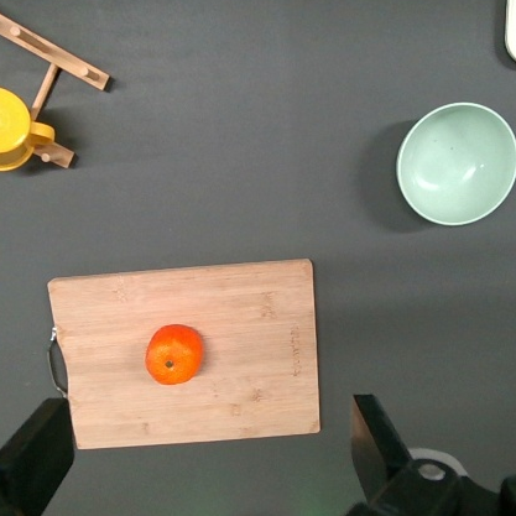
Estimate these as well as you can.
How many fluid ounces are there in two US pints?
There are 32 US fluid ounces in two US pints.

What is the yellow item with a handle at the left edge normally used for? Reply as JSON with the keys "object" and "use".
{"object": "yellow mug", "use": "holding drinks"}

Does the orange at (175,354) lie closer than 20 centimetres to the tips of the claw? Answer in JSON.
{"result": false}

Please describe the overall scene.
Several kitchen items are laid out on a dark grey surface, seen from above. A wooden board with a metal handle holds an orange fruit, with a pale green bowl to the upper right and a yellow mug by a wooden rack to the upper left. Dark gripper fingers show at the bottom corners.

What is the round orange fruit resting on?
A wooden cutting board

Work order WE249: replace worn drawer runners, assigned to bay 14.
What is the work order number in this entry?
The work order number is WE249.

